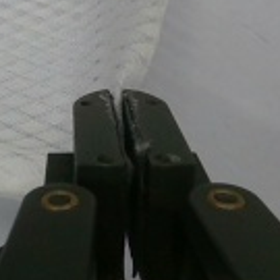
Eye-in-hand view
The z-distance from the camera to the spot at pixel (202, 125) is 14 cm.
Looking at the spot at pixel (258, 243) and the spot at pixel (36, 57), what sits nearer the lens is the spot at pixel (258, 243).
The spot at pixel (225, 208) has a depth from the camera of 7 cm.
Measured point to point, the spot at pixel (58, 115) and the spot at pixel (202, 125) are 4 cm apart.
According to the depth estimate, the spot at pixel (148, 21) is 15 cm from the camera.
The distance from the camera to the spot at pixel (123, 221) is 8 cm.
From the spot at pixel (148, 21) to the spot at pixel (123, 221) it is 9 cm.
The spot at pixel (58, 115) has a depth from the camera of 13 cm.
